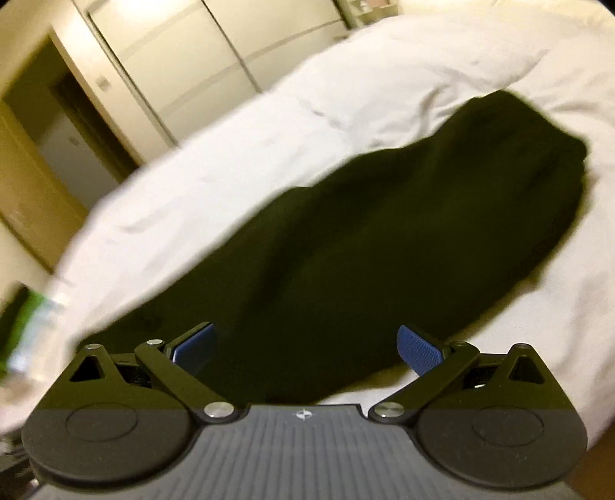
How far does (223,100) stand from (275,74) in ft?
1.492

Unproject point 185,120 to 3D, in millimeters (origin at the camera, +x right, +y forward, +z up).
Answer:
(-925, 1937, 1130)

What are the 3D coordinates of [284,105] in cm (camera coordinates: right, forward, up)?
(-5.0, 70.7, 43.4)

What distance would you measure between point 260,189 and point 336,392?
1.165 ft

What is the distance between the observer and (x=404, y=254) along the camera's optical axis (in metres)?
0.207

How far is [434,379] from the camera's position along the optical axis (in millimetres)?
67

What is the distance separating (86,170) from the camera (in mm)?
2750

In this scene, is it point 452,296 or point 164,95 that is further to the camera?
point 164,95

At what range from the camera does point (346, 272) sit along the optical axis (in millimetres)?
219

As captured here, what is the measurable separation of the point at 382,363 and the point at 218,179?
20.88 inches

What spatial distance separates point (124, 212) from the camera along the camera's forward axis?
0.874 m

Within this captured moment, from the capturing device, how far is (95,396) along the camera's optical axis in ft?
0.164

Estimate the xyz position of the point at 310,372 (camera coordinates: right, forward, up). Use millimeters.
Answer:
(6, 189, -75)

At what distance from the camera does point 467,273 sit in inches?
6.95

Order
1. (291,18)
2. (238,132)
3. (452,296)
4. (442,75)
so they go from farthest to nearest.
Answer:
(291,18)
(238,132)
(442,75)
(452,296)

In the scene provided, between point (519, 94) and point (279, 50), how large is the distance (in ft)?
6.785

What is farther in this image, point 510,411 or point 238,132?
point 238,132

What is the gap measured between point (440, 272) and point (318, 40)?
2351 mm

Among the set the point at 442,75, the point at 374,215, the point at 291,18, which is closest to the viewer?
the point at 374,215

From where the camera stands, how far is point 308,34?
5.625 feet

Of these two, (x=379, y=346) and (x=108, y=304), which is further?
(x=108, y=304)

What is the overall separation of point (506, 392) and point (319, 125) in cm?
54.3

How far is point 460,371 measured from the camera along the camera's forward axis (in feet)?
0.225
